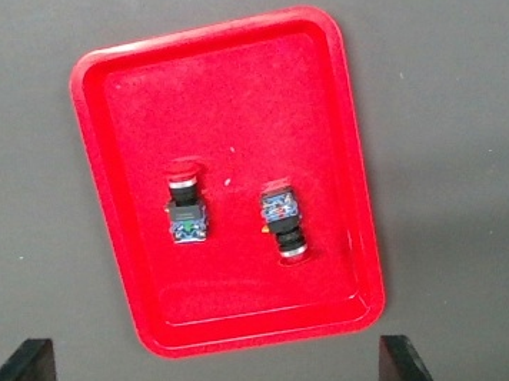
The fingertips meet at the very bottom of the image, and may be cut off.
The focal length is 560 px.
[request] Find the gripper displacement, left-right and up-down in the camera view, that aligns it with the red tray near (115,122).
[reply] Left: 13.3 cm and up: 7.0 cm
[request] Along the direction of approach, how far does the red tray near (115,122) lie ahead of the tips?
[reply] 41.1 cm
